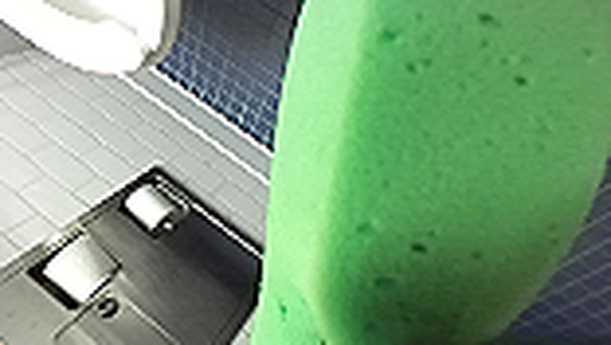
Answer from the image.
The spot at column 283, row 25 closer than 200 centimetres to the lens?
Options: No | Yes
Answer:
Yes
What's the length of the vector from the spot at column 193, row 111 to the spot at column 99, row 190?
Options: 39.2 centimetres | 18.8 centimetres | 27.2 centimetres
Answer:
39.2 centimetres
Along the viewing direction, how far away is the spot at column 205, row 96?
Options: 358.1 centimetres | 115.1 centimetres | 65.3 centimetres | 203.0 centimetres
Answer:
115.1 centimetres
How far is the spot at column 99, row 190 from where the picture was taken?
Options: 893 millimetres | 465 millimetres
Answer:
893 millimetres
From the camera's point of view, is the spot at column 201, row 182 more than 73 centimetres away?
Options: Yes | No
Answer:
Yes
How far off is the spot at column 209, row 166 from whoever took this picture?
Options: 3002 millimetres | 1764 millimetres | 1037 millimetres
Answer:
1037 millimetres
